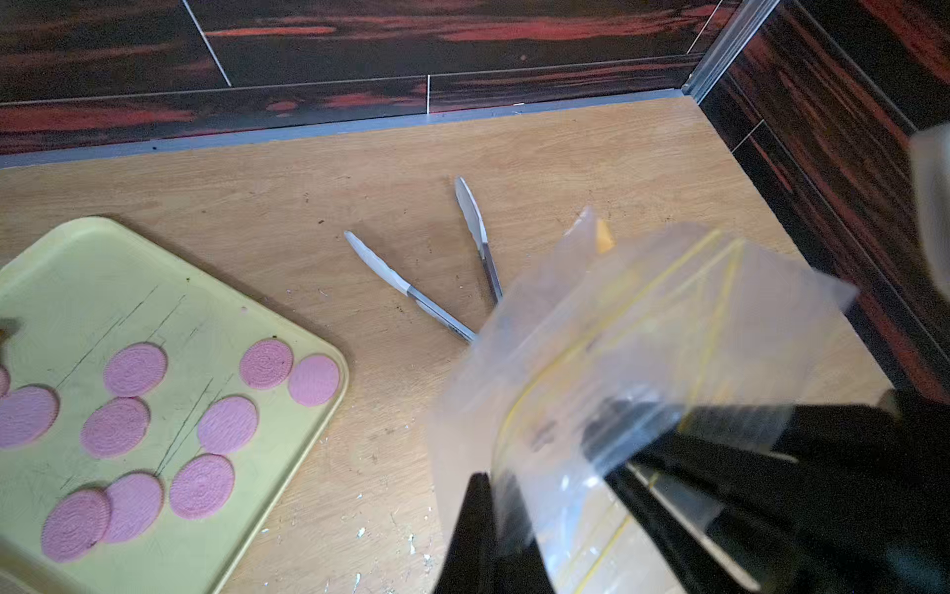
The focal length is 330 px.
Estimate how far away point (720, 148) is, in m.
0.55
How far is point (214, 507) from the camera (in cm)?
25.8
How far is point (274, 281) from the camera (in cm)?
33.3
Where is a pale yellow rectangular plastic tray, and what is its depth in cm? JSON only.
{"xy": [97, 291], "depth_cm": 30.0}
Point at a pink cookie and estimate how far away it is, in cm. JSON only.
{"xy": [114, 429], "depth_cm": 26.5}
